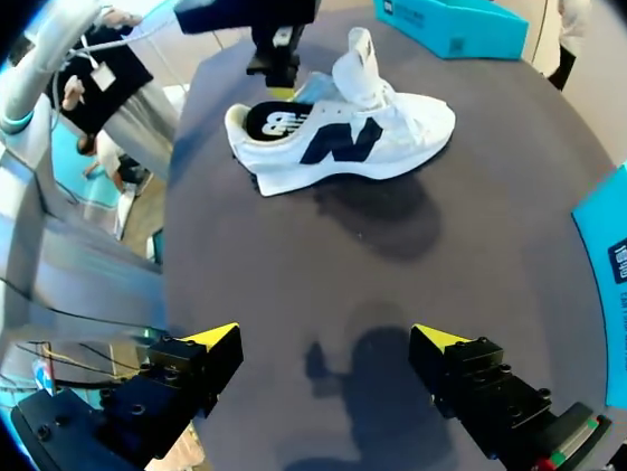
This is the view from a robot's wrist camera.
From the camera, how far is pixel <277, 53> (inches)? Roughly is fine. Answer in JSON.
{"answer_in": 5}
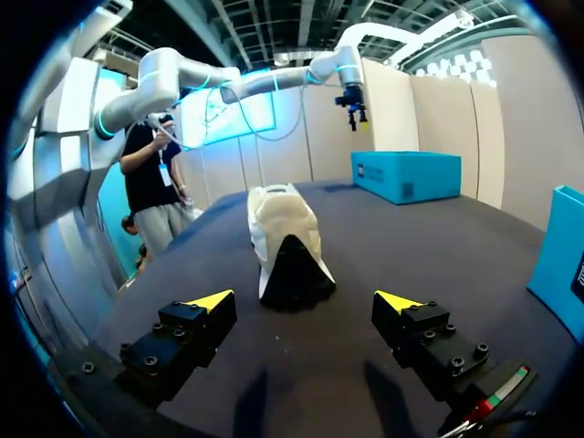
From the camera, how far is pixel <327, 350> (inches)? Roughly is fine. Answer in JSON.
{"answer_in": 6}
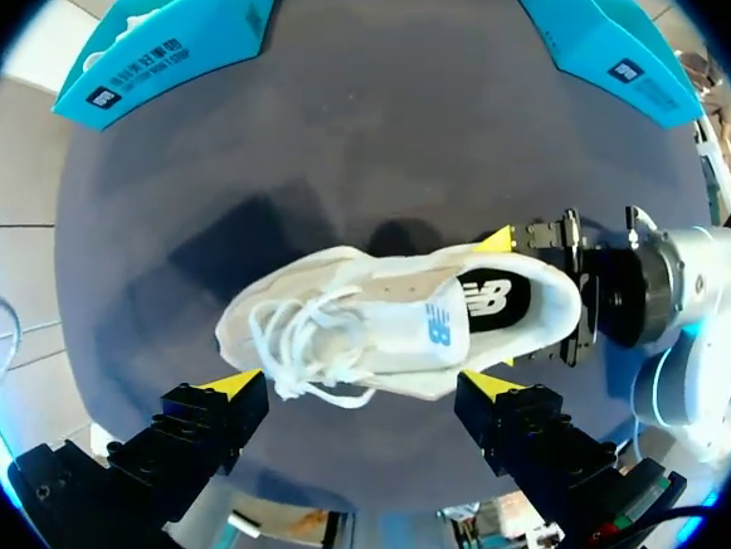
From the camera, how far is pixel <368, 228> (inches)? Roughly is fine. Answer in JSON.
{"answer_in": 10}
